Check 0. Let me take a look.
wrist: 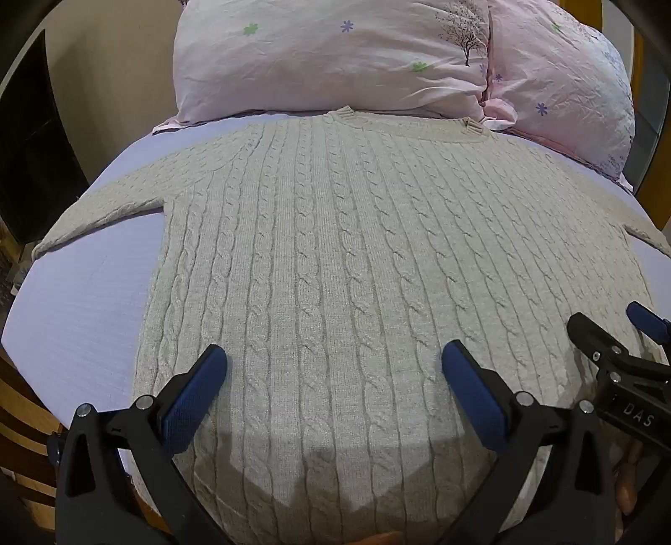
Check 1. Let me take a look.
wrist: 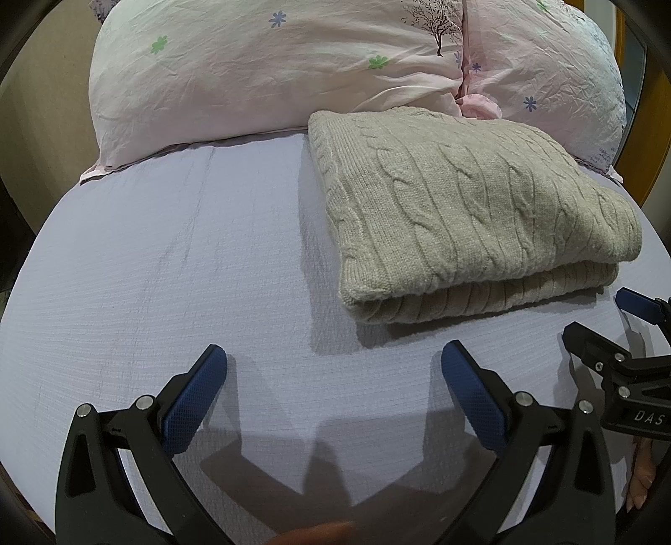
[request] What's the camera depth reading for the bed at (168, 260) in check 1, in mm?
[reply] Estimated at 137 mm.
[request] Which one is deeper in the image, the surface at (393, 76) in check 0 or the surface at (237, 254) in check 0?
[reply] The surface at (393, 76) in check 0 is further.
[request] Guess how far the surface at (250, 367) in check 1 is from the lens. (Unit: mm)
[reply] Close to 101 mm.
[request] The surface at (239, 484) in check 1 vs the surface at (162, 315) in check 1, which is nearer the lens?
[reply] Pretty sure it's the surface at (239, 484) in check 1.
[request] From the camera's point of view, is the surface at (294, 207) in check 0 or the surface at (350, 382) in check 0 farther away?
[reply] The surface at (294, 207) in check 0 is the more distant one.
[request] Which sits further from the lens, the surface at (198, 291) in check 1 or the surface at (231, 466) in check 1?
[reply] Farther: the surface at (198, 291) in check 1
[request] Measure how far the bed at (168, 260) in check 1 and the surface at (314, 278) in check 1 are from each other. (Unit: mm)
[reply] Close to 96 mm.
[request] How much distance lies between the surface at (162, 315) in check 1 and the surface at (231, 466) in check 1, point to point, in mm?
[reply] Estimated: 84 mm.
